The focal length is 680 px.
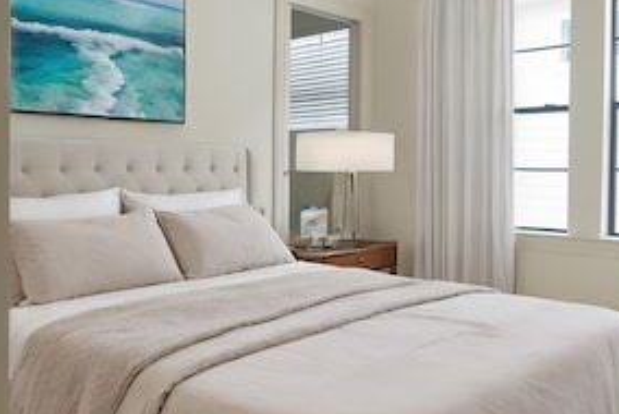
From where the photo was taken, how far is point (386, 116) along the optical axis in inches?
204

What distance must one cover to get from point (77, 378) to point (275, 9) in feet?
10.2

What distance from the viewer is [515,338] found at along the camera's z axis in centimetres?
217

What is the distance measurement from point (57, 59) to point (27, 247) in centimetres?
117

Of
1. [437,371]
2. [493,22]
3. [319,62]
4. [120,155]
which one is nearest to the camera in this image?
[437,371]

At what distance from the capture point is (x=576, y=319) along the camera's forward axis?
95.9 inches

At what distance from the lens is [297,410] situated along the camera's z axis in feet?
5.28

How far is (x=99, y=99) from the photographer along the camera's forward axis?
3.62 metres

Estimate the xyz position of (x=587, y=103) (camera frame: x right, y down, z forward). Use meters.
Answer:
(1.71, -0.64, 4.11)

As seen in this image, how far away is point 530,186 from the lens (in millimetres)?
4528

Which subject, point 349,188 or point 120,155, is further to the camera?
point 349,188

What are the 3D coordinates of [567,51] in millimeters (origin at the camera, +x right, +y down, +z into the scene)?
(1667, -1007, 4296)

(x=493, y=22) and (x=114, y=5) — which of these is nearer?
(x=114, y=5)

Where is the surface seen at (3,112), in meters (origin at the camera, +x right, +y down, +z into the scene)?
(-0.21, -0.06, 0.47)

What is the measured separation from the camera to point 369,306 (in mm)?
2548

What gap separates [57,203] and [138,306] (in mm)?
931

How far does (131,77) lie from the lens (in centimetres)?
376

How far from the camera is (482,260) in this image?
15.0 ft

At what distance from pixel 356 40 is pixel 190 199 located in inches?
85.3

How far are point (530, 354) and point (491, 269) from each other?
2558 mm

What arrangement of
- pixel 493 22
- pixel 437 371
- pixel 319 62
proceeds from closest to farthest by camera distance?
pixel 437 371
pixel 493 22
pixel 319 62

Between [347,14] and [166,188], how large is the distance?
209 cm

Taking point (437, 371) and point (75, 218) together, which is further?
point (75, 218)
